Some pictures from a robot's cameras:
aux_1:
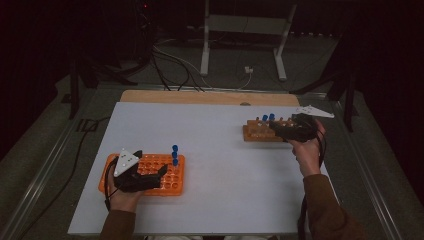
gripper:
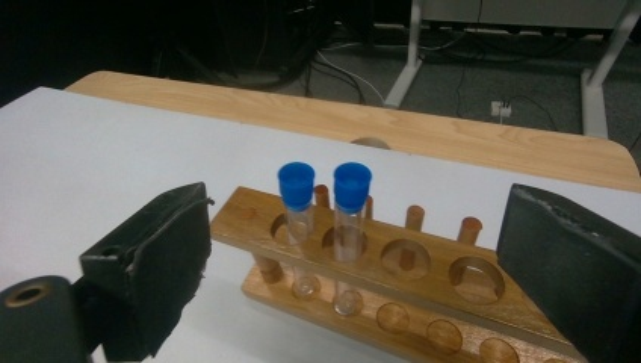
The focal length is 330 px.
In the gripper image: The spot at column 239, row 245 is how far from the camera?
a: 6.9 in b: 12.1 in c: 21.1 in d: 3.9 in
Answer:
a
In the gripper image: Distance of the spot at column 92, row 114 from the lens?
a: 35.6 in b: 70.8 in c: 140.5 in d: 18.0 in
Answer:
d
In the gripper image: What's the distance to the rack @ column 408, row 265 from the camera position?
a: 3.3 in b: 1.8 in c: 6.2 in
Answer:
c
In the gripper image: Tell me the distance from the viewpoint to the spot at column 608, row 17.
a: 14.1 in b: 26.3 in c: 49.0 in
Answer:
c
